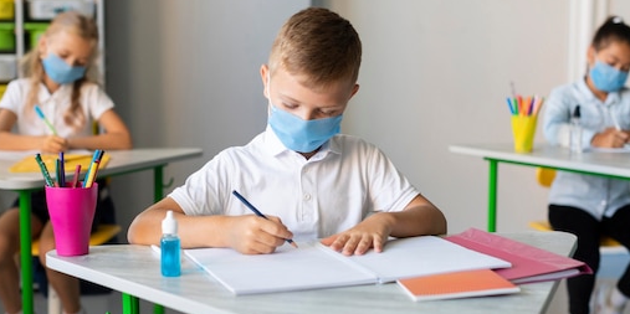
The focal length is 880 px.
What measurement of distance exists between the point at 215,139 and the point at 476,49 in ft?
4.45

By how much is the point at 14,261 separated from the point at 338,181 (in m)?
1.66

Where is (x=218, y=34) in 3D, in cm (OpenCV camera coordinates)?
(-44, -56, 401)

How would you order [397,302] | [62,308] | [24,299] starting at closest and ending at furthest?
1. [397,302]
2. [24,299]
3. [62,308]

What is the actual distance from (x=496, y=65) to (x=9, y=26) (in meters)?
2.26

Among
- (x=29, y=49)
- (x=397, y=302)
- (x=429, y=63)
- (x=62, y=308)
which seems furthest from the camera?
(x=429, y=63)

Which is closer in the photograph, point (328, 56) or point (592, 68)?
point (328, 56)

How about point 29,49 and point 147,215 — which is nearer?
point 147,215

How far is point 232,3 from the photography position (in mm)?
4001

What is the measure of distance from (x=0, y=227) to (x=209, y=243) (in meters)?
1.68

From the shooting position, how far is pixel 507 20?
14.0 feet

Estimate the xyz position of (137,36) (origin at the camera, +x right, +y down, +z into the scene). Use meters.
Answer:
(-0.81, -0.55, 3.99)

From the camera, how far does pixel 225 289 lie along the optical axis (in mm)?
1197

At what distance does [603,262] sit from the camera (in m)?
4.19

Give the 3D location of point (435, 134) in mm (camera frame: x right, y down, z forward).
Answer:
(602, -112, 4373)

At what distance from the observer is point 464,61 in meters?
4.32

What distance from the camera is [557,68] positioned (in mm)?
4286

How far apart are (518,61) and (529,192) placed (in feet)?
2.17

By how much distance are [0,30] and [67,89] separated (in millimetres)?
682

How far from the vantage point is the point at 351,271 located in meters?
1.28

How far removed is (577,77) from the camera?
13.7 feet

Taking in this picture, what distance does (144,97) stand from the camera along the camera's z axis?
4.03 m
